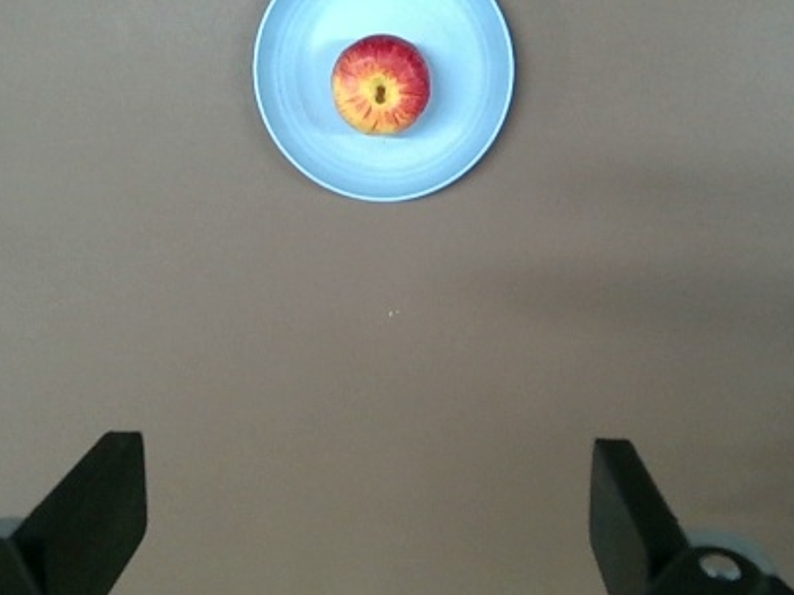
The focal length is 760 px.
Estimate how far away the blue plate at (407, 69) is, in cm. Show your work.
True span ≈ 19.8 cm
Opposite edges: (255, 69), (513, 69)
Span in the image = 513 - 255 = 258 px
Depth = focal length * true span / span in the image = 760 * 19.8 / 258 = 58.3 cm
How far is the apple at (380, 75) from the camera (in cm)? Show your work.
True span ≈ 7.1 cm
Opposite edges: (380, 34), (380, 134)
Span in the image = 134 - 34 = 100 px
Depth = focal length * true span / span in the image = 760 * 7.1 / 100 = 54.0 cm
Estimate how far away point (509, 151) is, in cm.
60.1
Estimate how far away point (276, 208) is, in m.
0.621
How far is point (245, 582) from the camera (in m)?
0.675
